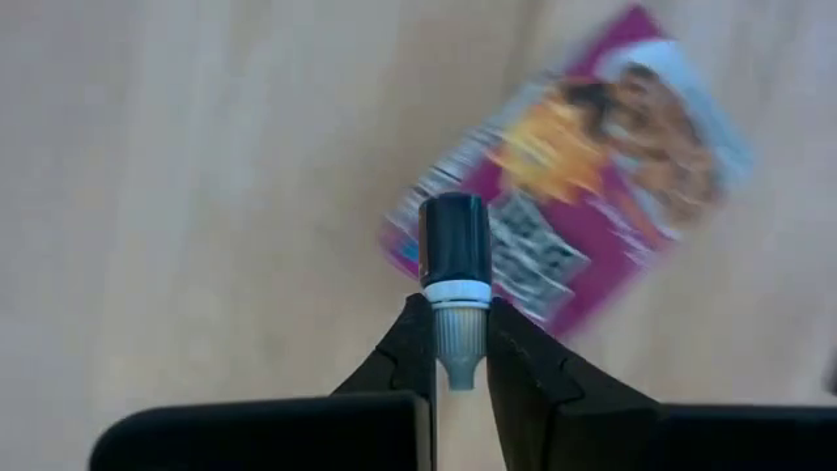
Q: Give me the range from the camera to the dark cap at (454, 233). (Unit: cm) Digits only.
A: 10.5
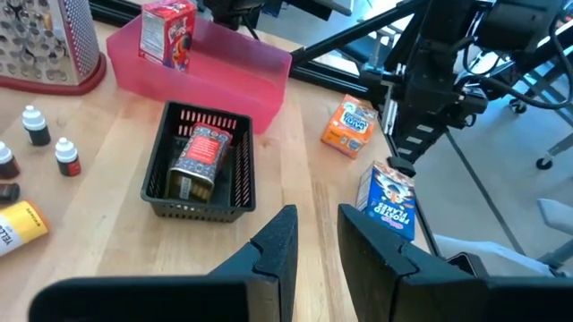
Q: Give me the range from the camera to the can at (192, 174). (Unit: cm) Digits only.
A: 29.1
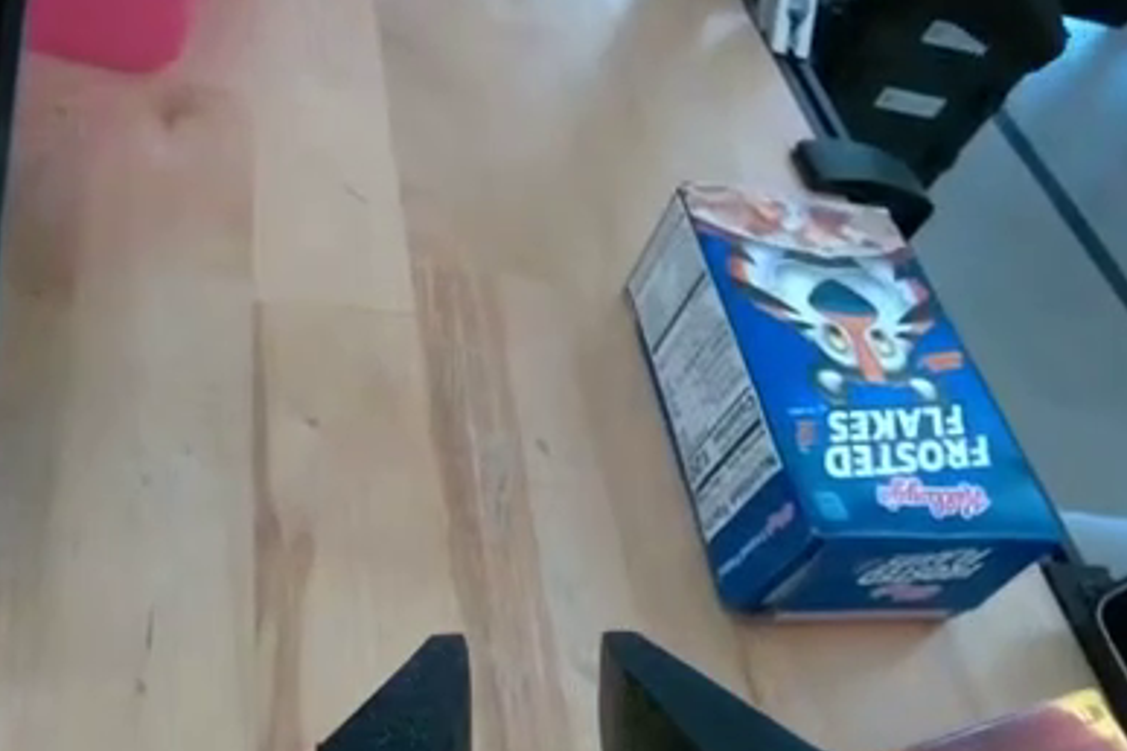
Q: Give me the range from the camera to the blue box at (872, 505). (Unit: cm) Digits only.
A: 21.7
